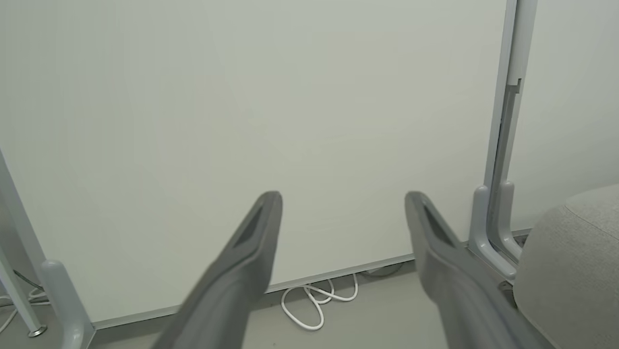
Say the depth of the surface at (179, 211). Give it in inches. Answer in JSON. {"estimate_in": 26.9}
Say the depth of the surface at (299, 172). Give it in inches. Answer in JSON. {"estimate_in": 27.4}
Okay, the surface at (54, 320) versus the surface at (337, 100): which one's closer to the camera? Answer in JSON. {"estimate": "surface at (337, 100)"}
